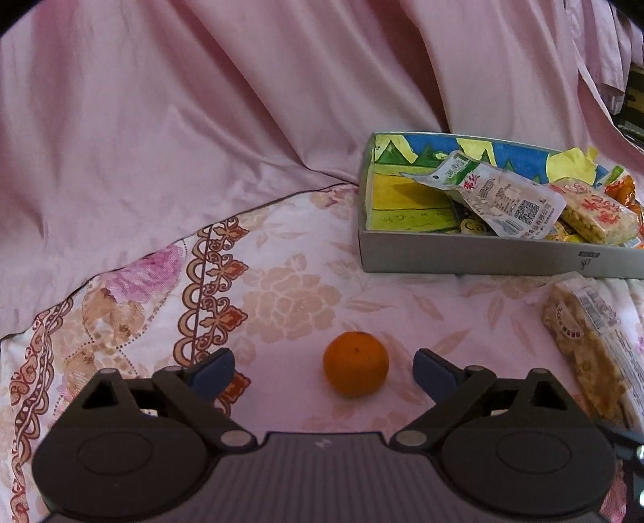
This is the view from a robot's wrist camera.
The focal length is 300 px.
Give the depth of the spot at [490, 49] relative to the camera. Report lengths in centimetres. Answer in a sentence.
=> The depth is 25.6 cm.
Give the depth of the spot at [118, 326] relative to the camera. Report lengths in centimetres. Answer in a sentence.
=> The depth is 18.2 cm.
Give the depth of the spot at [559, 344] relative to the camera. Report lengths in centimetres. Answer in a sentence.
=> The depth is 14.1 cm.
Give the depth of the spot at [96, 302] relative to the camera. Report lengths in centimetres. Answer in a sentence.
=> The depth is 18.9 cm.
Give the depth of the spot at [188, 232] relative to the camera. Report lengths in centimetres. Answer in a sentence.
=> The depth is 26.1 cm.
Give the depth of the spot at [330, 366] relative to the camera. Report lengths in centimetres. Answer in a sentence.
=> The depth is 14.3 cm.
